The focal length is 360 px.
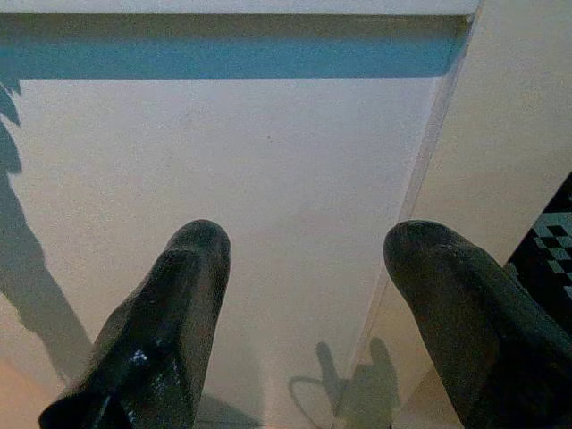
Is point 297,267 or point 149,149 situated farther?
point 297,267

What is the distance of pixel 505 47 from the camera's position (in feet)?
0.605

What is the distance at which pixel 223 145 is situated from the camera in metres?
0.239

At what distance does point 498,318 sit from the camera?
62 millimetres

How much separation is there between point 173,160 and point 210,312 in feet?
0.619

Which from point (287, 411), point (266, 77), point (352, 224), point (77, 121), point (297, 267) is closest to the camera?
point (266, 77)

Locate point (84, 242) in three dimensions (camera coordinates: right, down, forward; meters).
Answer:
(-0.183, 0.030, 0.330)

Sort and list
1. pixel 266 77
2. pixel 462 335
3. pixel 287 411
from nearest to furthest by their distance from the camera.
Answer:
pixel 462 335
pixel 266 77
pixel 287 411

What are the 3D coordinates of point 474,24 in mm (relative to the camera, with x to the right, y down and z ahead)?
(93, -90, 175)

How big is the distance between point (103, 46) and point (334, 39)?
4.91 inches

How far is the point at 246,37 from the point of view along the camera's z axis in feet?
0.613

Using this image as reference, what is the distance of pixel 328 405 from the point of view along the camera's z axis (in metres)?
0.599

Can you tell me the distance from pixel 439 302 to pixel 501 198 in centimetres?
21.6

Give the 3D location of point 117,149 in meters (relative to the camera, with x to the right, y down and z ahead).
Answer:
(-0.115, -0.041, 0.249)

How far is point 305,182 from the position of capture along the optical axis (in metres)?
0.258

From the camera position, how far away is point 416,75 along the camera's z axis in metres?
0.197

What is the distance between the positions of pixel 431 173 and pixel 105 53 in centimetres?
21.3

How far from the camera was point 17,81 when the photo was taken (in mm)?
217

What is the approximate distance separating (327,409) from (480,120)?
566 millimetres

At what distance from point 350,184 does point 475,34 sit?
11.5 centimetres

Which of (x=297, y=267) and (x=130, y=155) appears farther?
(x=297, y=267)

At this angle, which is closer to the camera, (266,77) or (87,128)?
(266,77)

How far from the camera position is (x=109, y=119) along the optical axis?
231 mm
